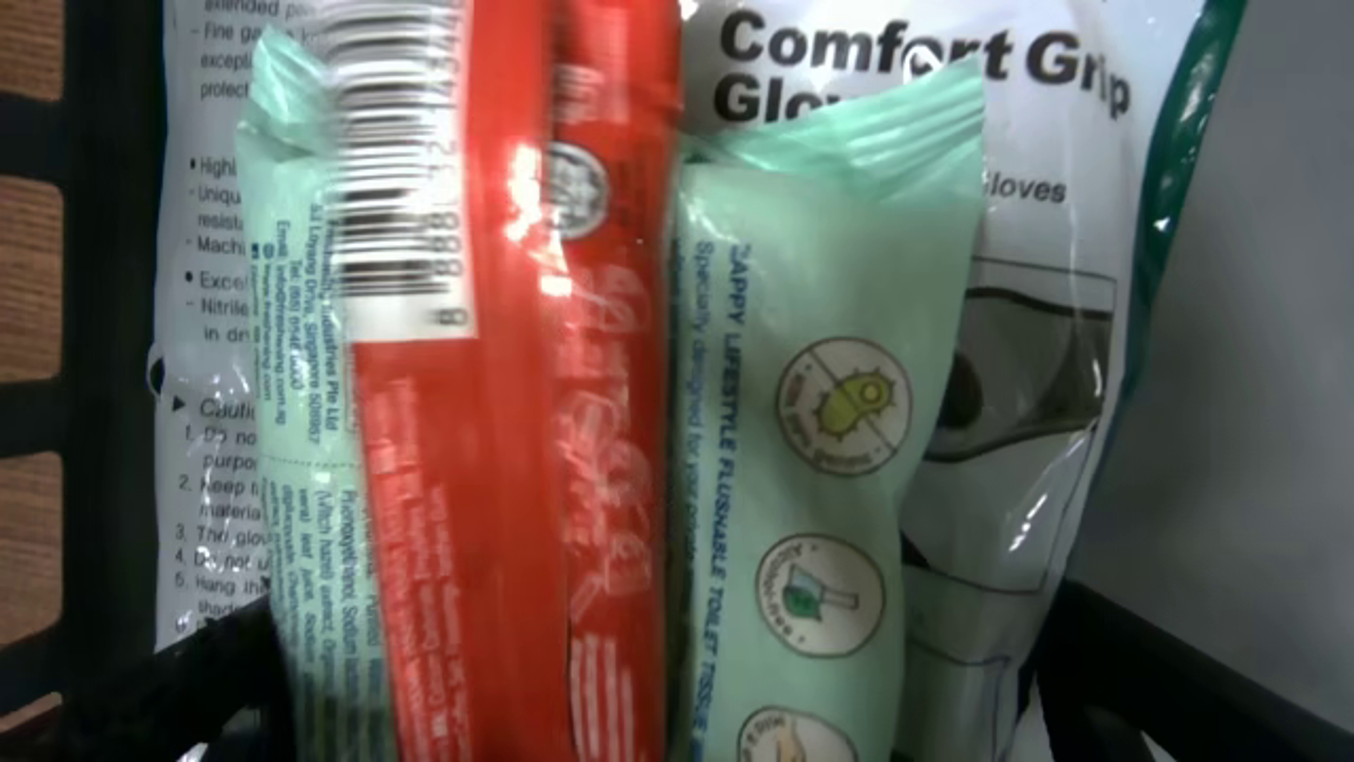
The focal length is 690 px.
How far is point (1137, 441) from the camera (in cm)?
9.2
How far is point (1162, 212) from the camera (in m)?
0.080
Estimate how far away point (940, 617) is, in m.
0.080
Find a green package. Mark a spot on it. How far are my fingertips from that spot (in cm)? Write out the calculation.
Where the fingertips would meet: pixel (672, 625), depth ≈ 9.5 cm
Green package: pixel (830, 200), depth ≈ 6.2 cm
Forward = object depth - fingertip depth = 6.2 - 9.5 = -3.3 cm
Right of the fingertips ≈ 1.5 cm
Down from the fingertips ≈ -5.0 cm
Distance = √(forward² + right² + down²) = √((-3.3)² + 1.5² + (-5.0)²) = 6.2 cm
